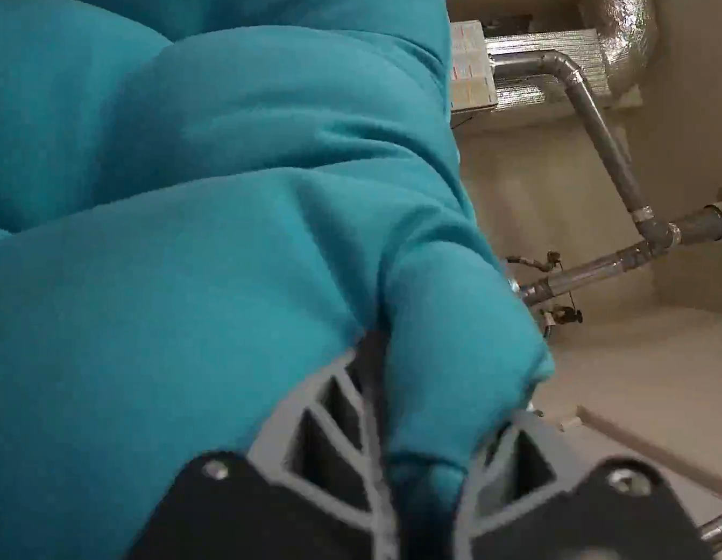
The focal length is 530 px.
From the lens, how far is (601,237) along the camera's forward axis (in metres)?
2.77

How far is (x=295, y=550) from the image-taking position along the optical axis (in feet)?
0.22

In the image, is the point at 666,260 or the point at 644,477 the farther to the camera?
the point at 666,260

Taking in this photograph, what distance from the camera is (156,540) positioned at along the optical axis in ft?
0.22

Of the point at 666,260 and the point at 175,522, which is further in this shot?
the point at 666,260

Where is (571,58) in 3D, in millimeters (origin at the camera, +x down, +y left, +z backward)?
(-915, -864, -1996)

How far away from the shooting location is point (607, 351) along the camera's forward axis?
7.643 ft

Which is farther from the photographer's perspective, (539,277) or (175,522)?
(539,277)

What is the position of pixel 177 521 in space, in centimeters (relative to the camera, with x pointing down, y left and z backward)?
(3.2, 2.5, -7.1)

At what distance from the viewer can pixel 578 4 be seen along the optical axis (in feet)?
7.82

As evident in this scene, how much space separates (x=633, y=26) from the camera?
2.18m

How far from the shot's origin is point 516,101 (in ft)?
6.88

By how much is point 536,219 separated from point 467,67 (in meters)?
1.11

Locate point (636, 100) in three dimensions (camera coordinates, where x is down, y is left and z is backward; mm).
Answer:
(-954, -1477, -2566)

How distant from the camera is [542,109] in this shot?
87.79 inches

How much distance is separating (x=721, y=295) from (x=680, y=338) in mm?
413

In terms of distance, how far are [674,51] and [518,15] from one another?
822mm

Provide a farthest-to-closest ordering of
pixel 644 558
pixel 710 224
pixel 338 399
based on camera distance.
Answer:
pixel 710 224 → pixel 338 399 → pixel 644 558

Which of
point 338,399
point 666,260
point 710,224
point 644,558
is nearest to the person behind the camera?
point 644,558

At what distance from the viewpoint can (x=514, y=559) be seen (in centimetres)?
6.5

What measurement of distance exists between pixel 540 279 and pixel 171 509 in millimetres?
2479

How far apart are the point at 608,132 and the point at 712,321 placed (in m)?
1.13

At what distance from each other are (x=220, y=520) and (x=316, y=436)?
0.081 ft
